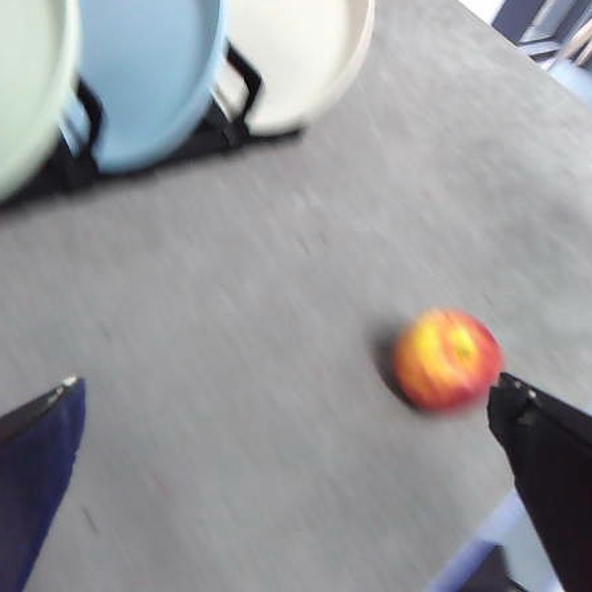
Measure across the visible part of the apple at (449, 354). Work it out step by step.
Physical size ≈ 7.9 cm
Edges: (405, 399), (481, 323)
Size in the image = √((481 − 405)² + (399 − 323)²) = 107 px
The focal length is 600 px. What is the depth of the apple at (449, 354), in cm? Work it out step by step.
Depth = focal length × physical size ÷ size in the image = 600 × 7.9 ÷ 107 = 44.3 cm
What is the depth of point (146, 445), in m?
0.374
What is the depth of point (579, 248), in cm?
67.9
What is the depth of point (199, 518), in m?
0.359
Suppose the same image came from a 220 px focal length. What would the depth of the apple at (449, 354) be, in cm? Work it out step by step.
Depth = focal length × physical size ÷ size in the image = 220 × 7.9 ÷ 107 = 16.2 cm
